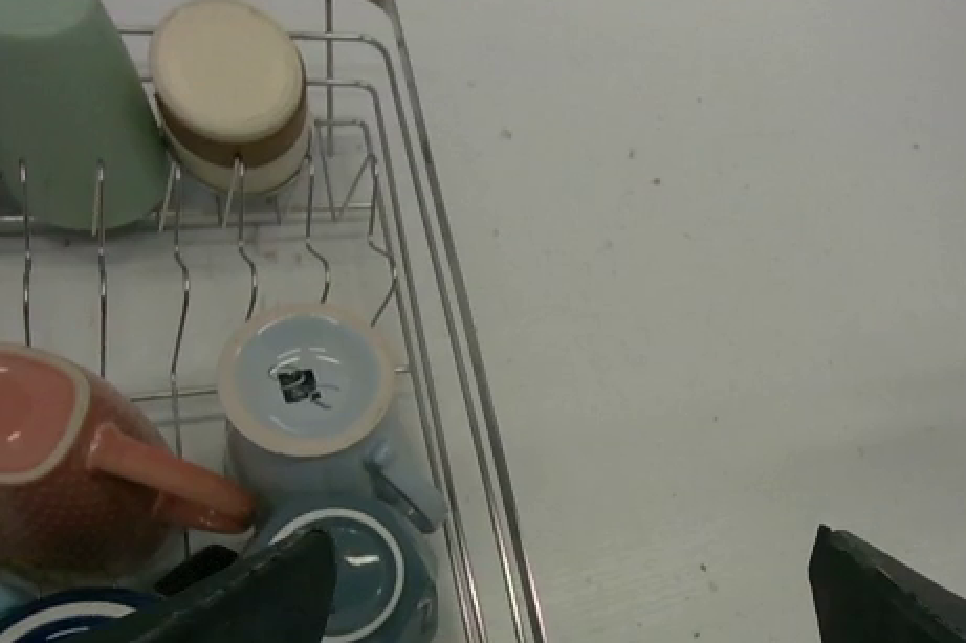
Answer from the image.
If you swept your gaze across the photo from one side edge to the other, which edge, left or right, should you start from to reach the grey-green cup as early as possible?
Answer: Left
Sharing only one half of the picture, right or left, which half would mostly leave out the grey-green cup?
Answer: Right
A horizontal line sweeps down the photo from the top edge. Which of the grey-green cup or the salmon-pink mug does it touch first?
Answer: The grey-green cup
